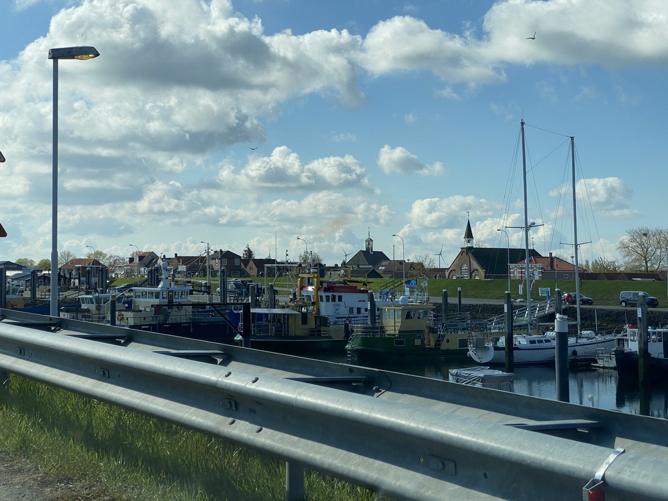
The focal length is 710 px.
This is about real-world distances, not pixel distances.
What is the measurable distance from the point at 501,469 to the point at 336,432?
0.94 m

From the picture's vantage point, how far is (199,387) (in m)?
4.15

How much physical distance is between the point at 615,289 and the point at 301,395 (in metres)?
69.7

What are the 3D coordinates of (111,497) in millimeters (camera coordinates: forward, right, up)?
(4047, -1258, -1398)

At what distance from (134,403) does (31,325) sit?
13.0ft

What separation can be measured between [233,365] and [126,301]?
147ft

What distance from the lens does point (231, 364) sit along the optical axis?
5332 millimetres

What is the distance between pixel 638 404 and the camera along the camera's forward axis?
96.6 feet

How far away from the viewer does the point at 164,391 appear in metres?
4.52

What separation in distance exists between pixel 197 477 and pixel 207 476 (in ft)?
0.19

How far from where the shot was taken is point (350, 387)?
414 centimetres

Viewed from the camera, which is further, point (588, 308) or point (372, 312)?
point (588, 308)

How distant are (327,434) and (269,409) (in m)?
0.47

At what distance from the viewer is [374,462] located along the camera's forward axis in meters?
3.08

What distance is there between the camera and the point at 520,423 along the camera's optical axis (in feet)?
10.0

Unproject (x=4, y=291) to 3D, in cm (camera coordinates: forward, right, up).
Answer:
(1802, -829, -103)

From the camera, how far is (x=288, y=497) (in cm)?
372

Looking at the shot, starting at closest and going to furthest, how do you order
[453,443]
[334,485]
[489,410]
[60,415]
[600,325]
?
[453,443]
[489,410]
[334,485]
[60,415]
[600,325]

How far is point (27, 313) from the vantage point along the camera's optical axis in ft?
28.4

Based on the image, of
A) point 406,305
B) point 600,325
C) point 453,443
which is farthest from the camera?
point 600,325

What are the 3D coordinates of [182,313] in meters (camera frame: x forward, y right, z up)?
(41.28, -8.76, -3.64)

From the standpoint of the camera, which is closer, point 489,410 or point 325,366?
point 489,410

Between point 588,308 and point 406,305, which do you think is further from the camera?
point 588,308
